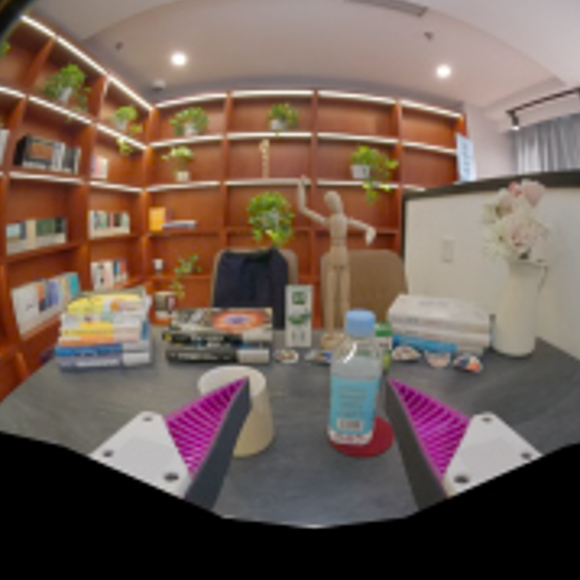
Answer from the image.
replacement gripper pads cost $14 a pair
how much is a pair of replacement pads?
$14 a pair
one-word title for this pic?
Tabletop
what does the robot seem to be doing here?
It looks to be placing a bottle on a red coaster or about to pick it up.
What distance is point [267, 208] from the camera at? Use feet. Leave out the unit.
7.6
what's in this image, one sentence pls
A two-jaw gripper is over a dark table holding a bottle, a cup, stacks of books, a wooden mannequin and a vase of flowers, with plant-filled wooden shelves behind.
